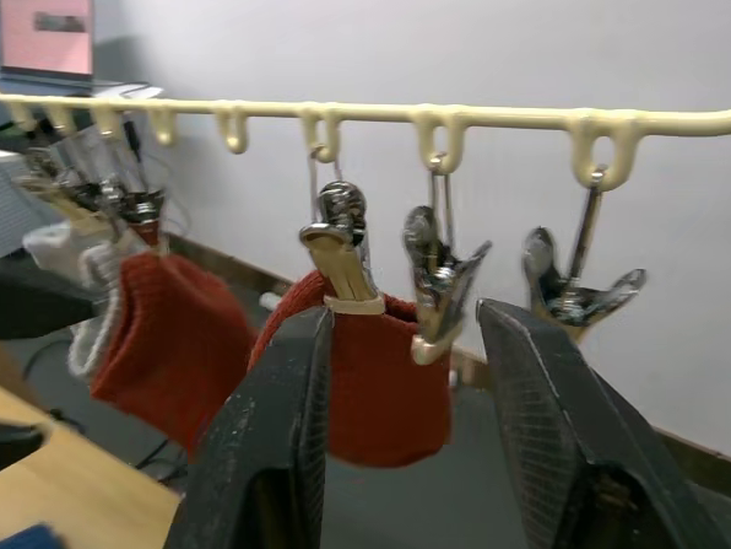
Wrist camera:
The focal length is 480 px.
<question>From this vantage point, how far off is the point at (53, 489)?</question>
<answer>I'd say 0.337 m.</answer>
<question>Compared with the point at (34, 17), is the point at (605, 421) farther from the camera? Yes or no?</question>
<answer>No.</answer>
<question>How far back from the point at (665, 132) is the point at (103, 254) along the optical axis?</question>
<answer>0.095 m, approximately.</answer>
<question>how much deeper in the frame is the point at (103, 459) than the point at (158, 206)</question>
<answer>0.109 m behind.</answer>
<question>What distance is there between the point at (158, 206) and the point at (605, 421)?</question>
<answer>Just about 0.235 m.</answer>
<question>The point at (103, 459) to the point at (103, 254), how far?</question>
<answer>Estimated: 0.207 m.</answer>
